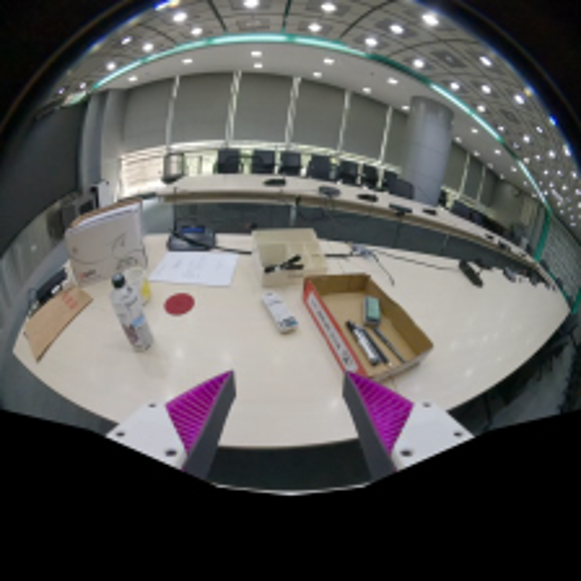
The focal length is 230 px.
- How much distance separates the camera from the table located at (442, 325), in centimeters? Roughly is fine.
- about 65 cm
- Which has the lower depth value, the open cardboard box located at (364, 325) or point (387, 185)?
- the open cardboard box located at (364, 325)
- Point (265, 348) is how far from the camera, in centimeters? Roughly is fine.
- about 51 cm
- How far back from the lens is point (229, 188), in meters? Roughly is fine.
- about 1.78 m
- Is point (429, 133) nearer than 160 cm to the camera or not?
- nope
